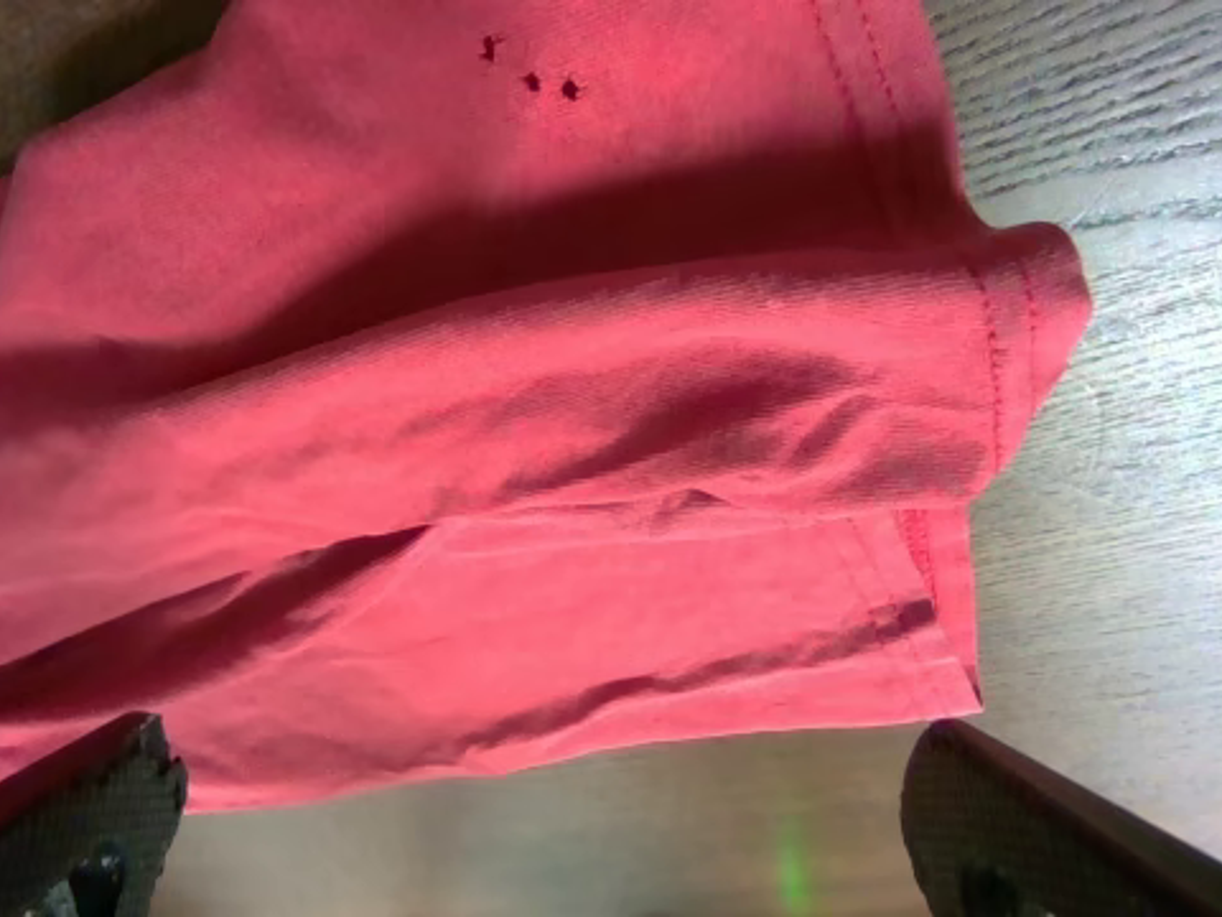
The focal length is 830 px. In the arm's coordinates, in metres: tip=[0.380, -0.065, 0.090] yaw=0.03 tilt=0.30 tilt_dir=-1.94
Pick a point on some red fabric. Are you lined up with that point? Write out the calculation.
Red fabric: at (413, 424)
Going straight down, the gripper lands at: (591, 380)
Offset right in the picture ≈ -0.034 m
Offset up in the picture ≈ -0.013 m
Picture right, in the arm's axes = (cos(yaw), sin(yaw)) = (cos(0.03), sin(0.03)) = (1.000, 0.030)
Picture up, in the arm's axes = (-sin(yaw), cos(yaw)) = (-0.030, 1.000)
Move = offset right × picture right + offset up × picture up = -0.034 × (1.000, 0.030) + (-0.013) × (-0.030, 1.000) = (-0.034, -0.014) m
New position = tip + move = (0.380, -0.065) + (-0.034, -0.014) = (0.346, -0.079) m
Distance to move = √((-0.034)² + (-0.014)²) = 0.037 m
Lined up (within 0.02 m)? 0.037 ≥ 0.02, so no
